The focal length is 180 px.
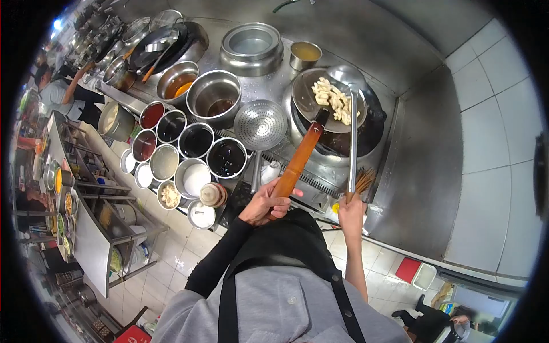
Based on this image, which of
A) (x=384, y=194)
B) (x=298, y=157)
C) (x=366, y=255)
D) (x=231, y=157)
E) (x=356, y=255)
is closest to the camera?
(x=356, y=255)

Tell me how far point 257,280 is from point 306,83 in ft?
2.18

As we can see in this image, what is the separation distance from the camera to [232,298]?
0.688 feet

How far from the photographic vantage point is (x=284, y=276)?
26.1 centimetres

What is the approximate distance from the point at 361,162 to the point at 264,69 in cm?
73.3

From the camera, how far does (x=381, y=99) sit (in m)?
0.93

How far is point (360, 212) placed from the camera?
1.361ft

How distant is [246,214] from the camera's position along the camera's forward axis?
420mm

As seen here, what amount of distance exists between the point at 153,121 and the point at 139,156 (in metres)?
0.19

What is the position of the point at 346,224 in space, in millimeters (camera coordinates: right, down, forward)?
(173, 124, 417)

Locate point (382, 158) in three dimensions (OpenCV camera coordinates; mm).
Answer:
(576, -98, 859)

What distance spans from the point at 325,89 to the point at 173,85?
750 millimetres

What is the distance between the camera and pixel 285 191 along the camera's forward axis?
1.471 ft

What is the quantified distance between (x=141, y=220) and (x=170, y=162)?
1.18 metres

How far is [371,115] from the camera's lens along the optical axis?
747 mm

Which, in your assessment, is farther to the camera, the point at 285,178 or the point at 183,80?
the point at 183,80

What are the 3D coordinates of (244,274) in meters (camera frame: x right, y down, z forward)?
(-0.060, 0.172, 0.267)

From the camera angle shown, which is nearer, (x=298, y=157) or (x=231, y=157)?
(x=298, y=157)

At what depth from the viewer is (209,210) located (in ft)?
2.17

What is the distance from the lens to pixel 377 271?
1.52m

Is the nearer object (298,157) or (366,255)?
(298,157)

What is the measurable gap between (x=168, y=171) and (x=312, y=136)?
578 millimetres

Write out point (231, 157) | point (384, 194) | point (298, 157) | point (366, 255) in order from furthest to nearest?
point (366, 255)
point (384, 194)
point (231, 157)
point (298, 157)
